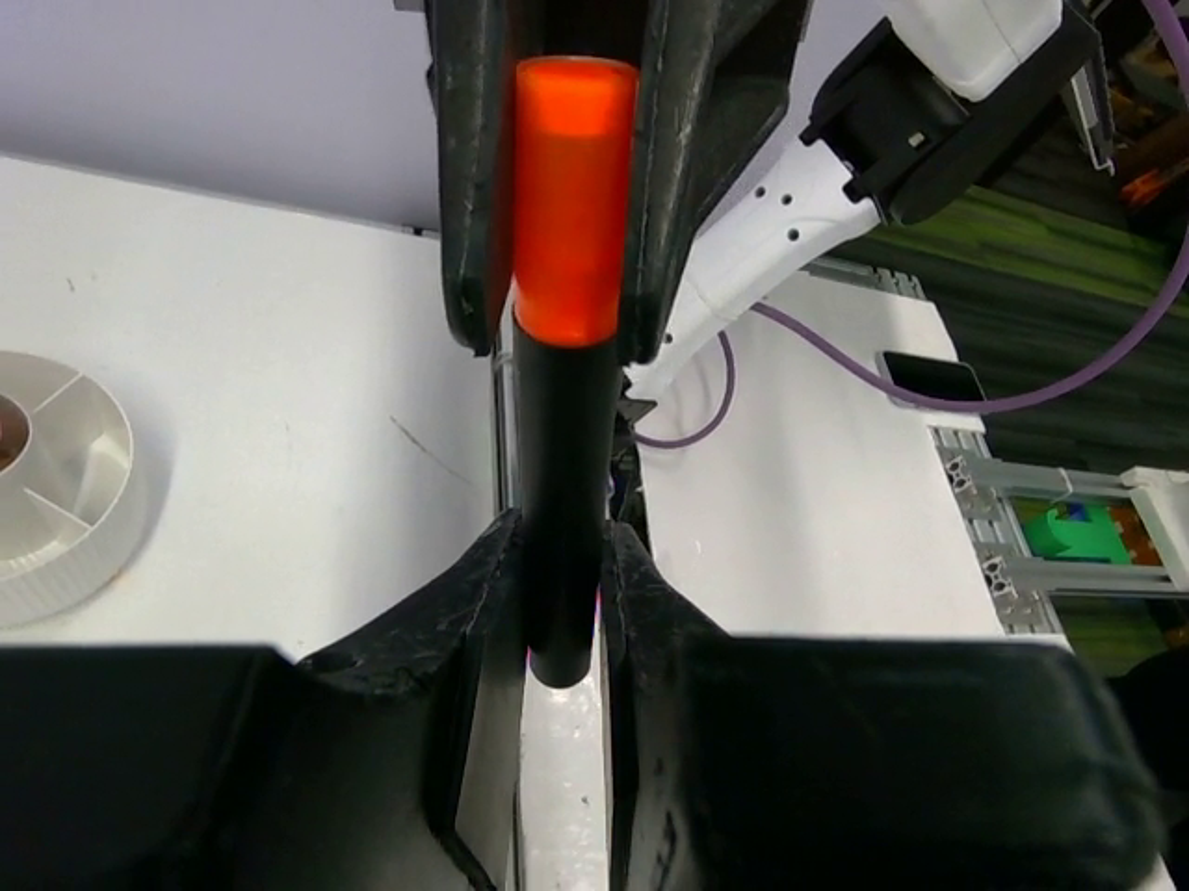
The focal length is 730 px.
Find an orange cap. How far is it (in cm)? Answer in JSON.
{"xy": [576, 103], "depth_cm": 8.2}
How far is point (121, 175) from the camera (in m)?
0.66
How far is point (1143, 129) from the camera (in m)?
3.88
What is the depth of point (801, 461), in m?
0.75
